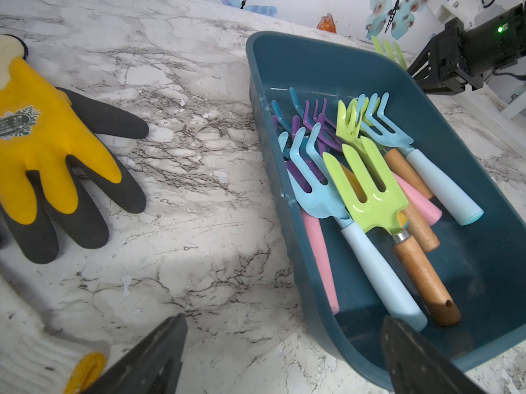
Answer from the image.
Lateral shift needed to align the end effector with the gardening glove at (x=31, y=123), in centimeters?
20.8 centimeters left
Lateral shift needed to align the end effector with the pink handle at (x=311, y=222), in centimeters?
2.7 centimeters right
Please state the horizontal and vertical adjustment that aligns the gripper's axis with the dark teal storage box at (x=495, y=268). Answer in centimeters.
22.9 centimeters right / 8.0 centimeters down
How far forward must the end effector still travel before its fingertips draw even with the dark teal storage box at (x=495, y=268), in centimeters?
11.8 centimeters
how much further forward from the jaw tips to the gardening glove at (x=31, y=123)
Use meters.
0.127 meters
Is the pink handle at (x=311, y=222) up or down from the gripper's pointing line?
down
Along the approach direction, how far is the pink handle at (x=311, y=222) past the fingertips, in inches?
4.6 inches
